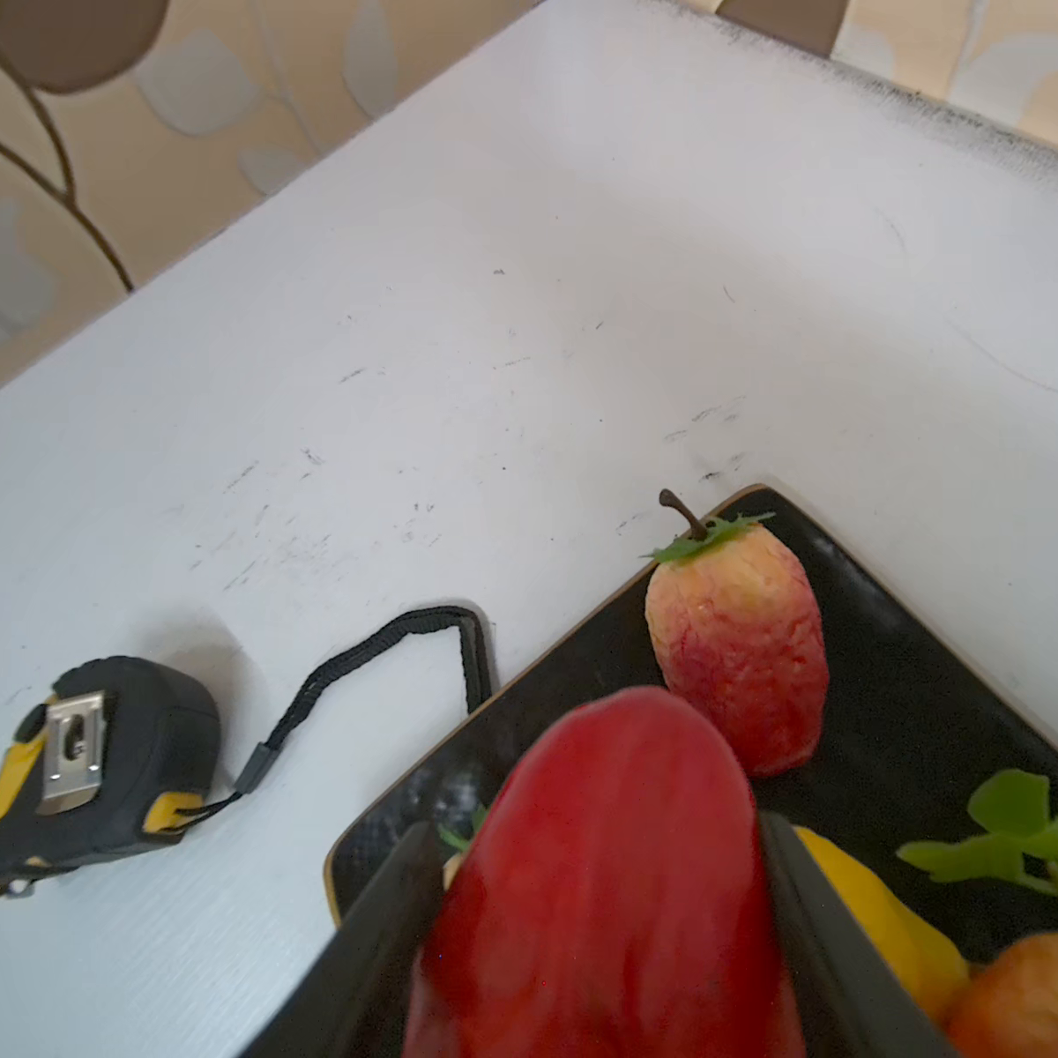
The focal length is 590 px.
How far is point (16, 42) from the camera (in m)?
0.30
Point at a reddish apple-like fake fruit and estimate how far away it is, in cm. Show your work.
Pixel: (731, 604)
Edge pixels: (652, 642), (820, 618)
Span in pixels = √((820 - 652)² + (642 - 618)²) = 170 px
Physical span ≈ 5.0 cm
Distance from the camera = focal length · physical span / span in pixels = 590 · 5.0 / 170 = 17.4 cm
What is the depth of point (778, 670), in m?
0.18
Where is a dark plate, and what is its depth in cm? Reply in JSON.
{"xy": [920, 733], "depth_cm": 19.3}
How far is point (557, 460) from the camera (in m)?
0.27
